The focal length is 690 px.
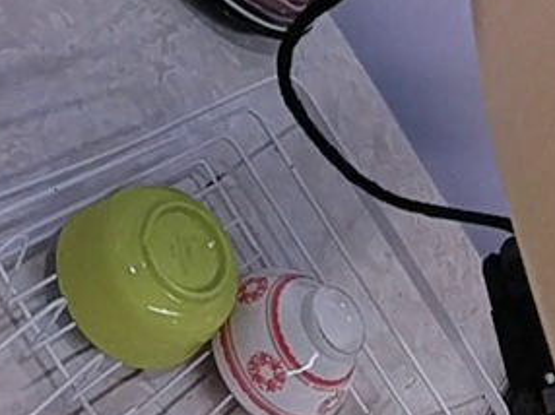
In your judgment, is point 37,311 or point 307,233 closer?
point 37,311

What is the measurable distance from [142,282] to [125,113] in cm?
18.3

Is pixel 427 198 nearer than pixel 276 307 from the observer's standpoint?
No

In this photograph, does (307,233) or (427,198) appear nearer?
(307,233)

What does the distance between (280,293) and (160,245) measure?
0.089m

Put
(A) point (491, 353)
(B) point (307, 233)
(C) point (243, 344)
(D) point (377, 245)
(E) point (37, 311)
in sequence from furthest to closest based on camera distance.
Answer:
(A) point (491, 353), (D) point (377, 245), (B) point (307, 233), (C) point (243, 344), (E) point (37, 311)

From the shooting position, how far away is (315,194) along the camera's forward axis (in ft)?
2.021

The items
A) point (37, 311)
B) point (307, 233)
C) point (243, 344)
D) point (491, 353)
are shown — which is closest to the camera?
point (37, 311)

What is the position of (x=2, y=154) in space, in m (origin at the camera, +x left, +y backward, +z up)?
(0.171, -0.404, 0.030)

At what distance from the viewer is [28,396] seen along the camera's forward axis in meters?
0.352

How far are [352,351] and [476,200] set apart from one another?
489 millimetres

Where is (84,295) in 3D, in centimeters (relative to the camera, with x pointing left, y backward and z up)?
(10.2, -35.5, -4.8)

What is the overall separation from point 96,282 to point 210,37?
12.68 inches

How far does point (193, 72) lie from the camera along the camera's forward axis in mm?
566

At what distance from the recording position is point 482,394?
26.50 inches

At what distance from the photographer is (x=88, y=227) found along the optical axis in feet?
1.194

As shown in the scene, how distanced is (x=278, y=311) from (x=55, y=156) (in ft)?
0.572

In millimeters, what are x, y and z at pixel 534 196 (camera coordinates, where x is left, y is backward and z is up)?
(-39, -100, 1)

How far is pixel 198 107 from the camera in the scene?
553 millimetres

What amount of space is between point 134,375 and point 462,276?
44.9cm

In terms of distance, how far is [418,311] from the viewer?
0.656m

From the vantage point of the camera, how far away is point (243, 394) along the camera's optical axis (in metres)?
0.416

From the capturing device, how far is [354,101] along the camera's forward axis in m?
0.743
